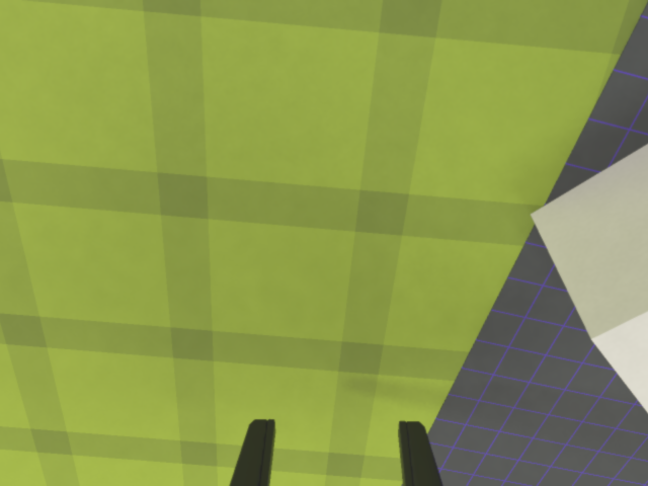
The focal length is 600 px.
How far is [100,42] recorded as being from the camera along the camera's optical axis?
0.100 m

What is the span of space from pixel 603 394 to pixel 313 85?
9.7cm

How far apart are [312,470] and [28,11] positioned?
0.402 ft

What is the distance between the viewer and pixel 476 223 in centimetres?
11.6

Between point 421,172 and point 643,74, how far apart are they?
0.039 m

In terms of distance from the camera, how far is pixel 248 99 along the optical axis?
0.104 m

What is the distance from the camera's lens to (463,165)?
0.109 m

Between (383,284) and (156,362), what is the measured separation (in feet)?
0.185

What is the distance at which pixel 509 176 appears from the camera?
0.361 ft

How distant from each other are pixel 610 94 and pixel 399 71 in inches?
1.40

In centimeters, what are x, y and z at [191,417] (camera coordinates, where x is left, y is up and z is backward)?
(3.3, -4.3, -14.9)

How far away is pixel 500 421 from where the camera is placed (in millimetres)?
145

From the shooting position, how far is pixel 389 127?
106 mm

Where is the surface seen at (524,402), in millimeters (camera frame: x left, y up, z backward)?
(-47, -37, -141)

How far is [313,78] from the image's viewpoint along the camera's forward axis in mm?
102

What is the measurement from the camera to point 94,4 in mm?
97

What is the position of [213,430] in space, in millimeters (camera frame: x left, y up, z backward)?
(28, -47, -151)

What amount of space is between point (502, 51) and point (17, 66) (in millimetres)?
81

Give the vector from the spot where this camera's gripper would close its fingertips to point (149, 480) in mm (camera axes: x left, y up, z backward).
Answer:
(50, -26, -38)
